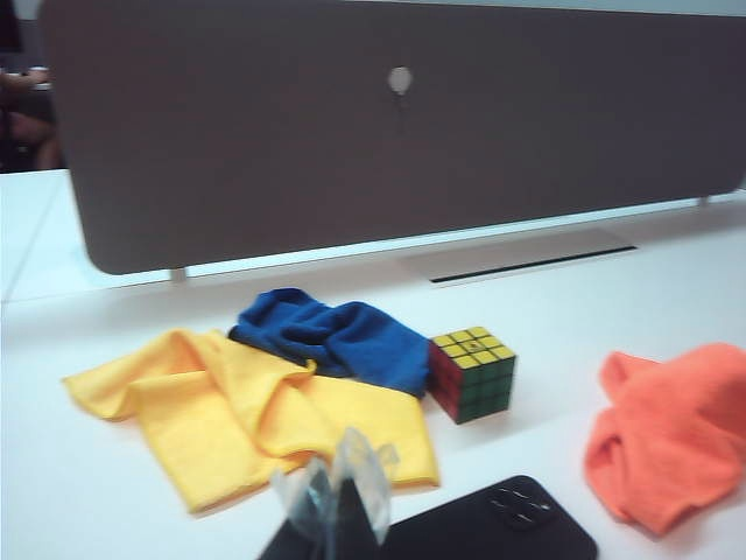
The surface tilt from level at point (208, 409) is 7 degrees.
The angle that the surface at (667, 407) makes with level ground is 47 degrees.
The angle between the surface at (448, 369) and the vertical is 4 degrees.
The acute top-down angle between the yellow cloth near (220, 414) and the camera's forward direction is 72 degrees.
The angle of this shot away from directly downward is 65 degrees.
